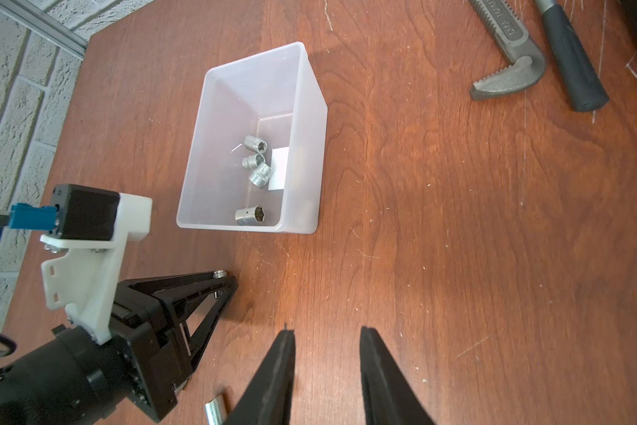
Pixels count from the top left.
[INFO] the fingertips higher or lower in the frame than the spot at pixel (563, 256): lower
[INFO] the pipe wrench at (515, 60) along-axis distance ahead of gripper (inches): 6.0
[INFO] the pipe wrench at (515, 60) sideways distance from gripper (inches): 5.6 right
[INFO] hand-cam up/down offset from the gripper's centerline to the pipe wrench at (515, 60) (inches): 4.0 up
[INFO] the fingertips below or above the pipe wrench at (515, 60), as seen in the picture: below
